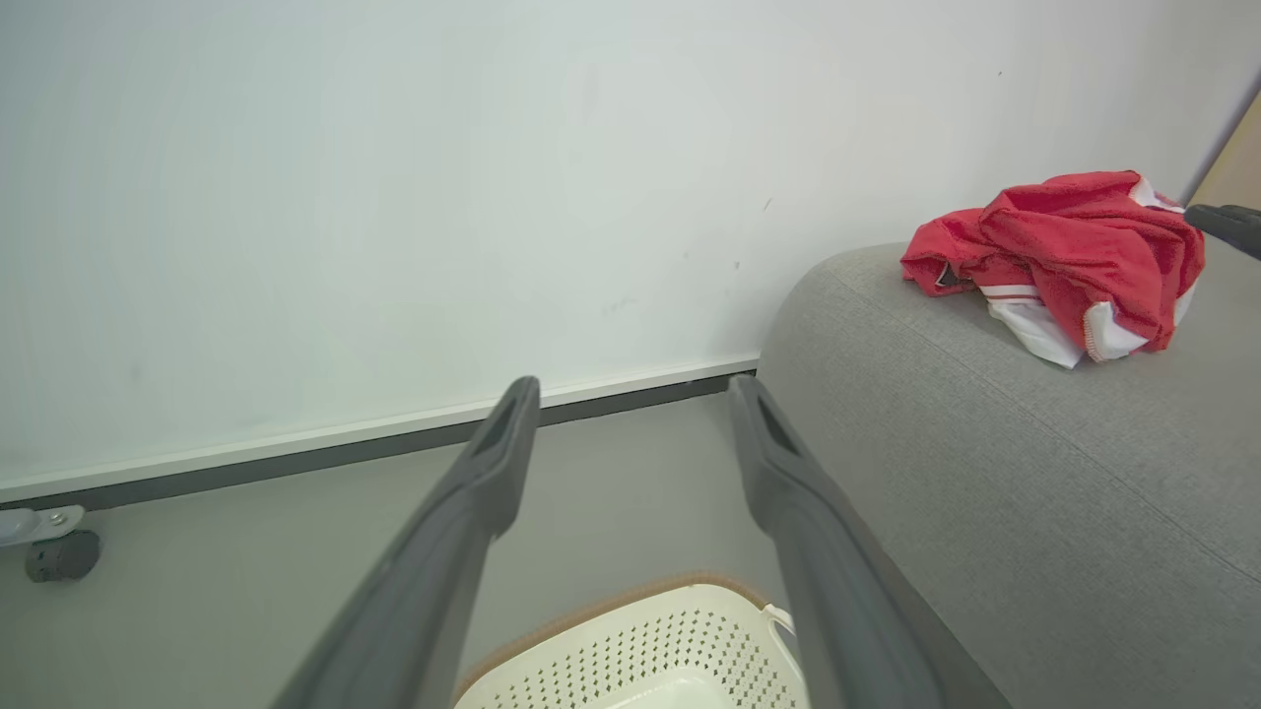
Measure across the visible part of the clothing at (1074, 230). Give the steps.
Physical size ~ 17.3 cm
Opposite edges: (1014, 336), (1109, 171)
Size in pixels = sqrt((1109 - 1014)**2 + (336 - 171)**2) = 190 px
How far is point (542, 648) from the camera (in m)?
0.37
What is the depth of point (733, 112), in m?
0.57
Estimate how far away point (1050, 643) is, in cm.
36.0
